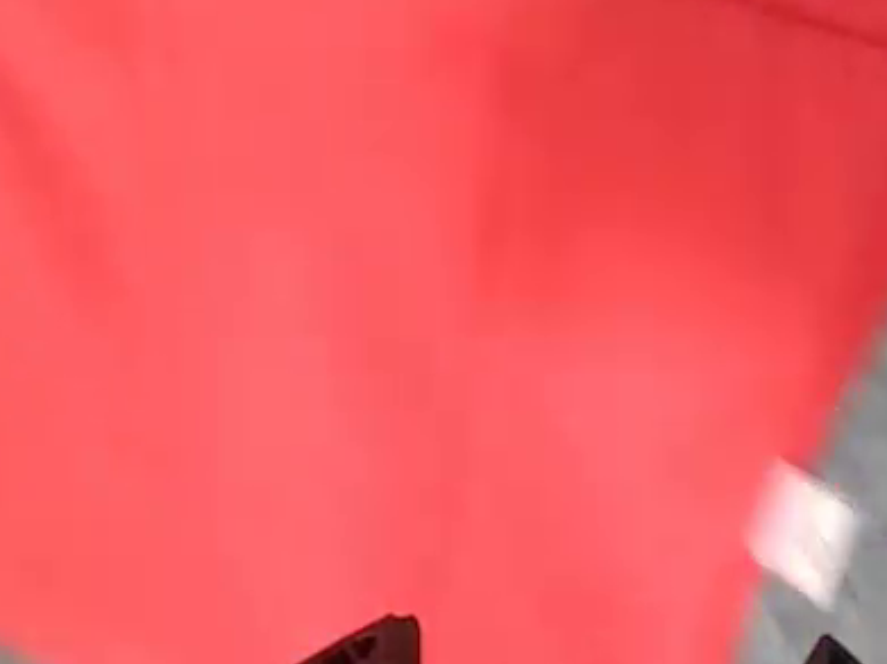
The small white tag — how wide is it in reality, in inches? About 0.7 inches
Along the viewing direction, how far away is the small white tag, in inches? About 7.3 inches
